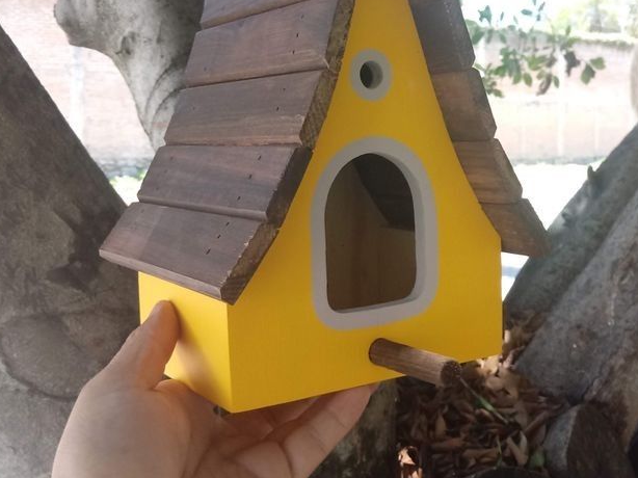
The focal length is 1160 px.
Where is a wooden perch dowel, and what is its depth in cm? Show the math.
Pixel: (415, 362)
Opposite edges: (369, 349), (460, 375)
Span in pixels = √((460 - 369)² + (375 - 349)²) = 95 px
True span ≈ 4.1 cm
Depth = focal length × true span / span in pixels = 1160 × 4.1 / 95 = 50.1 cm
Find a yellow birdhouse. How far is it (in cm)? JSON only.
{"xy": [326, 147], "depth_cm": 51.0}
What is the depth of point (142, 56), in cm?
73.2
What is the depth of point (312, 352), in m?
0.514
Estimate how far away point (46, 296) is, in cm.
57.2
